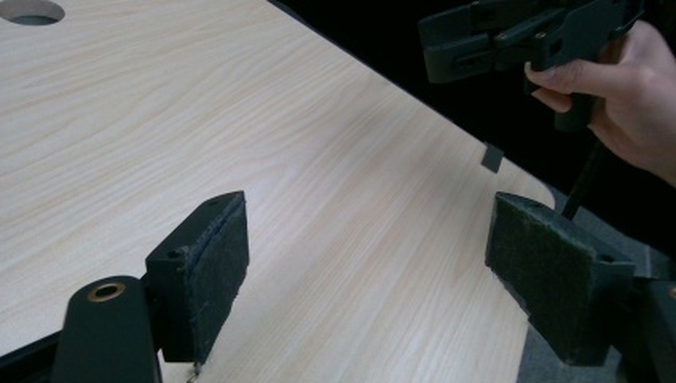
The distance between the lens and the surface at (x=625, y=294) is 0.07 metres.
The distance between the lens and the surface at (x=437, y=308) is 0.26 metres.
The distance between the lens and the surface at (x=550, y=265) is 0.08 metres.
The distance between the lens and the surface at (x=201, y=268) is 0.07 metres.
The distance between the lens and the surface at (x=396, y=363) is 0.22 metres.
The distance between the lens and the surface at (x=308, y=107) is 0.36 metres.
